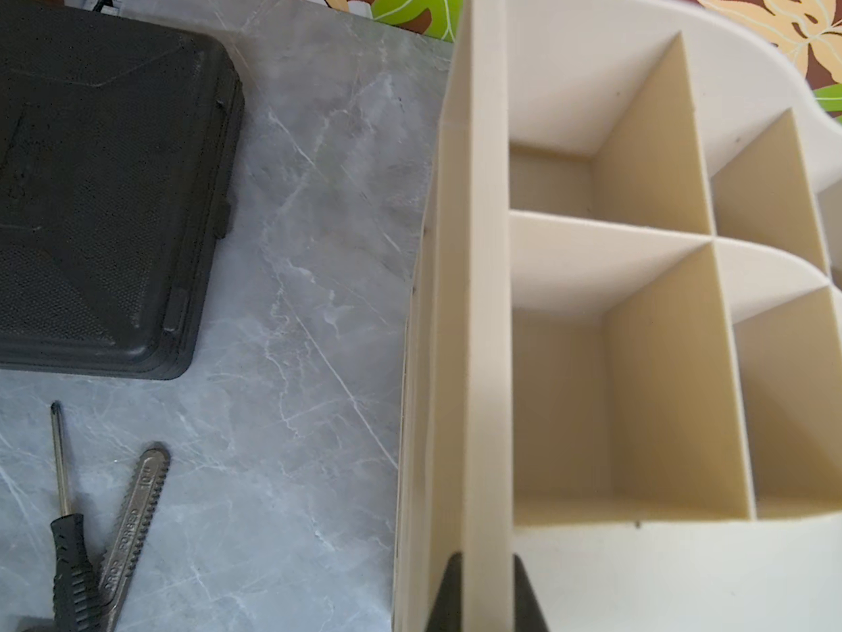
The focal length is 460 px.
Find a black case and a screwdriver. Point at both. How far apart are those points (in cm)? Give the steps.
Black case: at (25, 184), depth ≈ 27.6 cm
Screwdriver: at (67, 535), depth ≈ 27.2 cm
Offset in the image plane ≈ 20.0 cm
Depth offset = 27.6 − 27.2 = 0.4 cm
Straight-line distance = √(offset in the image plane² + depth offset²) = √(20.0² + 0.4²) = 20.0 cm
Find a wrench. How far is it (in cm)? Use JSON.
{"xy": [116, 570], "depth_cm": 28.2}
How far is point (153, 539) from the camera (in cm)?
29.6
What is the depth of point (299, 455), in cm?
32.7
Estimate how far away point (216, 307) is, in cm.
34.1
